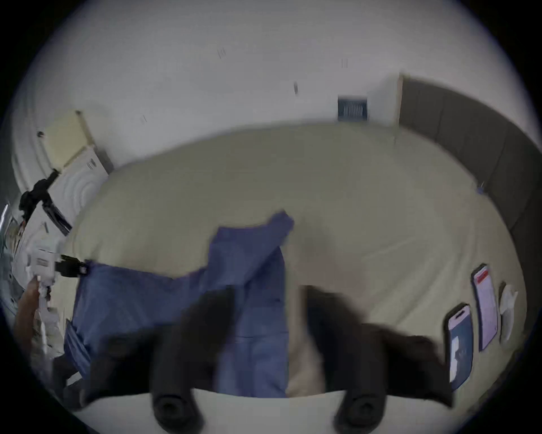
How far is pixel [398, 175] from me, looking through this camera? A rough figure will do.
It's 30 cm away.
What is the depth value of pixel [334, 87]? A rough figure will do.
Close to 60 cm.
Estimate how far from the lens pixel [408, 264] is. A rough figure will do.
Looks like 17 cm.
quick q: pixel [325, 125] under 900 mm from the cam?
Yes
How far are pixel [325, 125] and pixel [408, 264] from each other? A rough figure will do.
That's roughly 64 cm.
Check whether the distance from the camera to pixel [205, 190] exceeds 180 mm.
Yes
